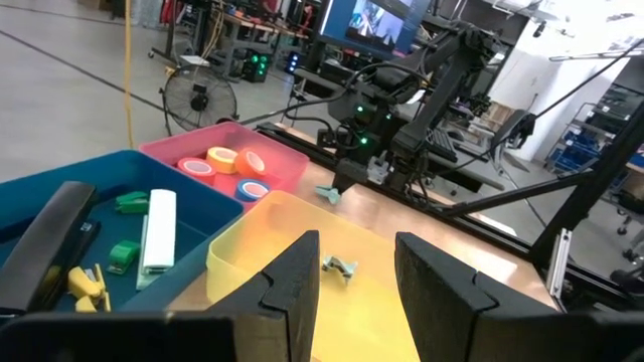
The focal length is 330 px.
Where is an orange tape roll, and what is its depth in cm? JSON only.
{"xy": [222, 156], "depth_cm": 60.5}
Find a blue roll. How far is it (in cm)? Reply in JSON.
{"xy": [252, 190], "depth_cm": 53.6}
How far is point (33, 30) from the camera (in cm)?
351.3
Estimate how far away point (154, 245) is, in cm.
33.3
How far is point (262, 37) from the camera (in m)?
4.609
